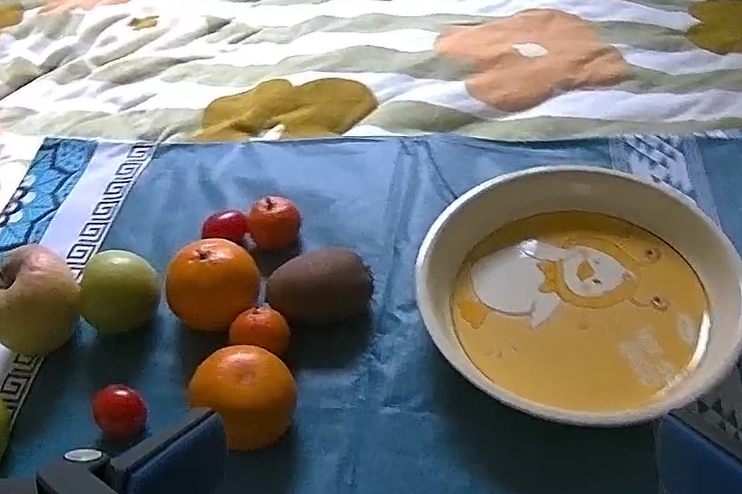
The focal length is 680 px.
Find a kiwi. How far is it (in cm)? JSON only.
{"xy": [325, 285], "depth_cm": 40.1}
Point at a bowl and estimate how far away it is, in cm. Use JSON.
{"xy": [520, 196], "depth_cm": 45.8}
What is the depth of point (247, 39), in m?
1.103
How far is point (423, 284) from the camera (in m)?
0.392
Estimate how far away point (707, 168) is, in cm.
50.1
